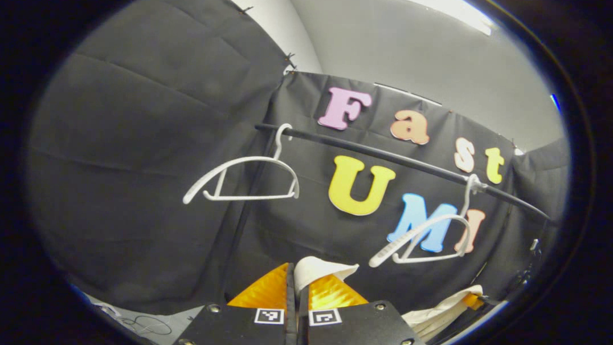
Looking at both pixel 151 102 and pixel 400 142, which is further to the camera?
pixel 400 142

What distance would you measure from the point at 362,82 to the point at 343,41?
58.25 inches

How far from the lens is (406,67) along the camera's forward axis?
1815mm

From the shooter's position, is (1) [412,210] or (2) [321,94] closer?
(1) [412,210]

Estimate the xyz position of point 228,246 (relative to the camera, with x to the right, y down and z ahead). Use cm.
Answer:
(-47.1, 51.9, 96.0)

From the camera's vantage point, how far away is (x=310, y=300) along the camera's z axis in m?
0.081

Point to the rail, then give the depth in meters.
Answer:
[404, 162], 0.336 meters

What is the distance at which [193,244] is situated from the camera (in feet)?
2.655

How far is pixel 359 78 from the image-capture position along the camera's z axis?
8.271ft

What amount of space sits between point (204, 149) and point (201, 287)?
41.08 inches

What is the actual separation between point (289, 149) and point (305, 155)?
108 mm

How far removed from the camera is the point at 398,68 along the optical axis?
1.903 m

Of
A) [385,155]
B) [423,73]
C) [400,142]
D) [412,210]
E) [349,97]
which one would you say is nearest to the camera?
[385,155]

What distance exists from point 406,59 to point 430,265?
2527 mm

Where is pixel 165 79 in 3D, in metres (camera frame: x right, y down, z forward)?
(-0.570, -0.439, 0.482)

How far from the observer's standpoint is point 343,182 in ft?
3.161

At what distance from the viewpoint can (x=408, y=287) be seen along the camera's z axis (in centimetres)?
77.3

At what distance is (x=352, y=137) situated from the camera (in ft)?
3.355
